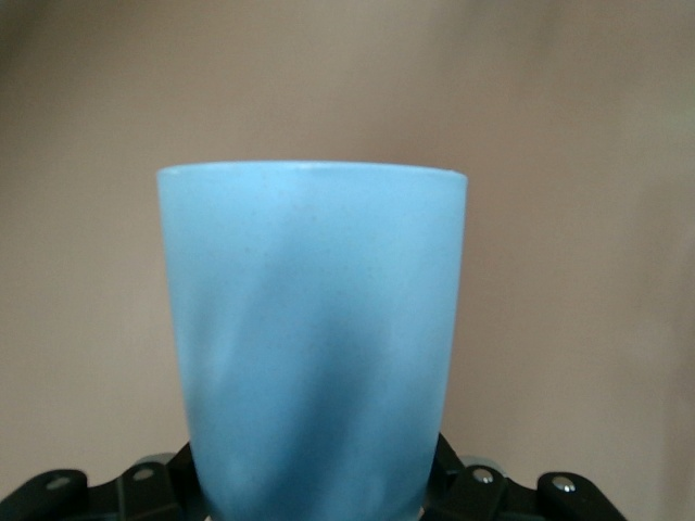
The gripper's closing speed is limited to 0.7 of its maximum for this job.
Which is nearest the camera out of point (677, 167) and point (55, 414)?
That's point (55, 414).
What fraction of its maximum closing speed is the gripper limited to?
The gripper is limited to 0.7 of its maximum closing speed.
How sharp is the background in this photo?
Blurry and out of focus.
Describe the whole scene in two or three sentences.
A plain light blue cup fills the middle of the view, with its rim near the top and its base cut off by the bottom edge. Black gripper parts with shiny metal screws or pins show on both sides of it. Behind it is a plain beige-brown backdrop.
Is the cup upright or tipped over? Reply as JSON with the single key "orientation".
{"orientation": "upright"}
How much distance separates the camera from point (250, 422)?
The depth is 8.8cm.
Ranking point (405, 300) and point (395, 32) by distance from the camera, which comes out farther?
Point (395, 32) is deeper.
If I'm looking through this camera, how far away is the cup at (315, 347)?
8.2cm from the camera.
